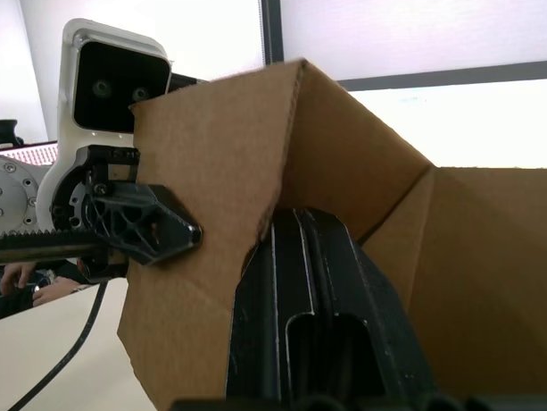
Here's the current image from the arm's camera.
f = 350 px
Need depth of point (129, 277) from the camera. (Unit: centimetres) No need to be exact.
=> 15 centimetres
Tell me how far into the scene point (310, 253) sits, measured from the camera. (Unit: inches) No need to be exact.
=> 3 inches
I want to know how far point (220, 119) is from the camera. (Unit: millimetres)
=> 96 millimetres
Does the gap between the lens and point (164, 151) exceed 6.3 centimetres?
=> yes
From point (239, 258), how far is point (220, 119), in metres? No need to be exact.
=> 0.04 metres
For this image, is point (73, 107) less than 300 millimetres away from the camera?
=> yes
